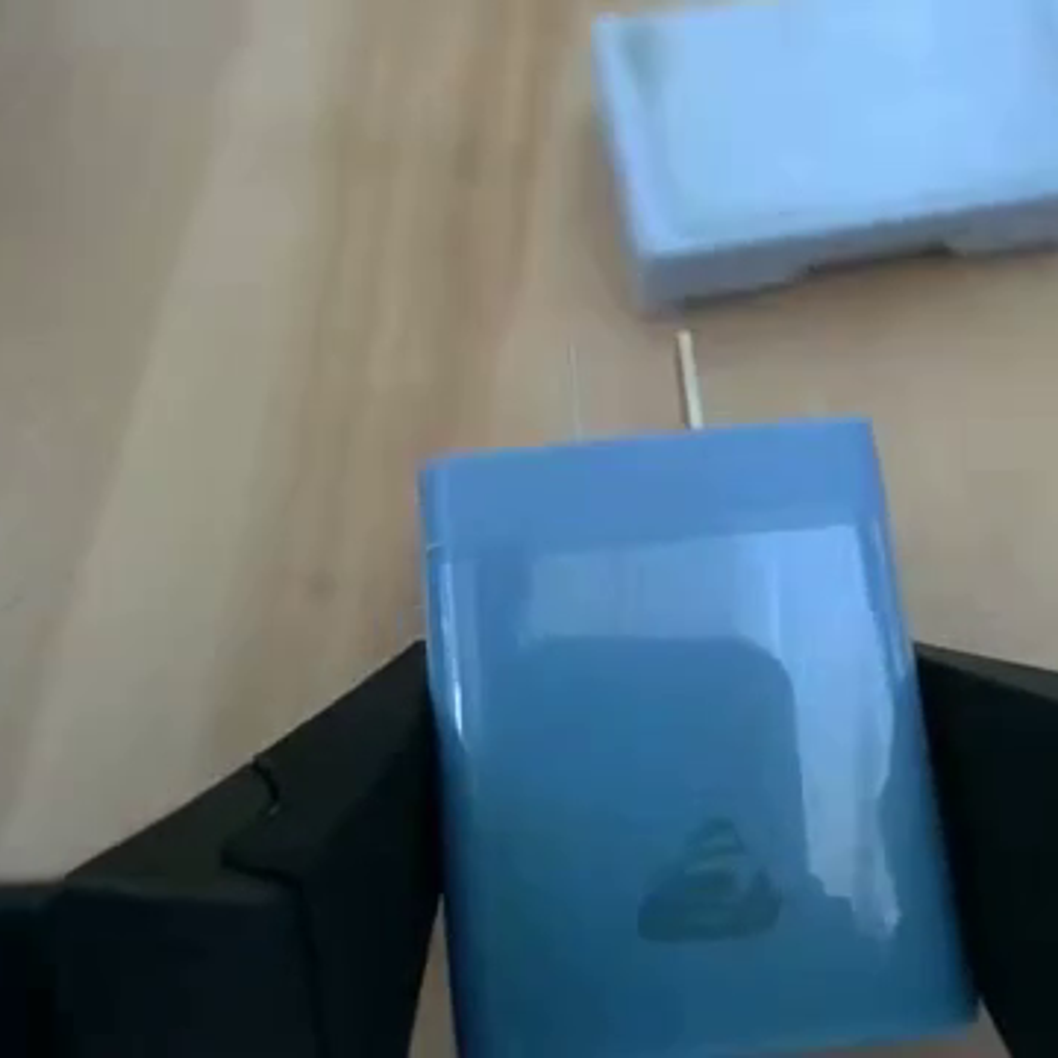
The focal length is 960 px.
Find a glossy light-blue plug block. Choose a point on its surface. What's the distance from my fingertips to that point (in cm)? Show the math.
Where the fingertips would meet: at (678, 685), depth: about 10.9 cm
Glossy light-blue plug block: at (677, 721), depth: about 8.2 cm
Forward = object depth - fingertip depth = 8.2 - 10.9 = -2.7 cm
Right of the fingertips: about -0.3 cm
Down from the fingertips: about -0.2 cm
Total distance = sqrt(forward^2 + right^2 + down^2) = sqrt((-2.7)^2 + (-0.3)^2 + (-0.2)^2) = 2.7 cm
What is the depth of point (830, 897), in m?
0.079
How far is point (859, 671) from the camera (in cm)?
8.3
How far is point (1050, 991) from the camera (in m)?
0.073
